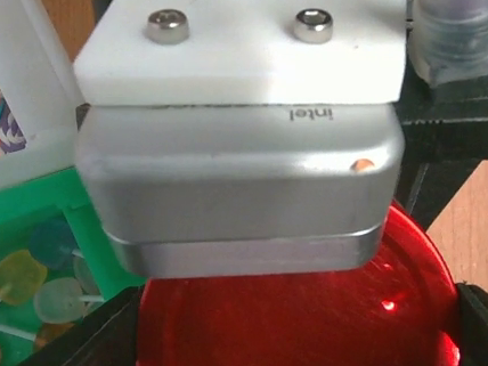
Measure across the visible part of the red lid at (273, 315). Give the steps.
True size ≈ 6.1 cm
Opposite edges: (139, 315), (456, 315)
Apparent size = 456 − 139 = 317 px
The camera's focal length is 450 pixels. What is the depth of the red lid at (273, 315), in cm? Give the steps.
Distance from the camera = focal length × true size / apparent size = 450 × 6.1 / 317 = 8.7 cm
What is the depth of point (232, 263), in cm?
6.3
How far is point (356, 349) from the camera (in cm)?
8.5
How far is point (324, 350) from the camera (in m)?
0.085
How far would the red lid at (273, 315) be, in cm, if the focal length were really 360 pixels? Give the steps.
Distance from the camera = focal length × true size / apparent size = 360 × 6.1 / 317 = 6.9 cm
